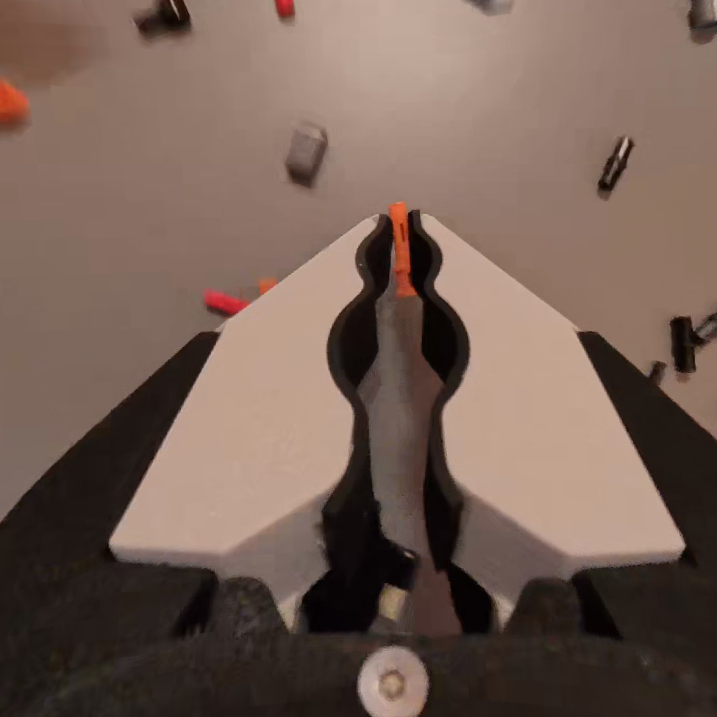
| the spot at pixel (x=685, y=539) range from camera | 66mm |
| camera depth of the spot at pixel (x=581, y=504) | 70mm |
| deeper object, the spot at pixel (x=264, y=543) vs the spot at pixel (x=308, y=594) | the spot at pixel (x=308, y=594) |
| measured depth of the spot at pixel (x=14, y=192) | 174mm |
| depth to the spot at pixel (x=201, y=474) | 76mm |
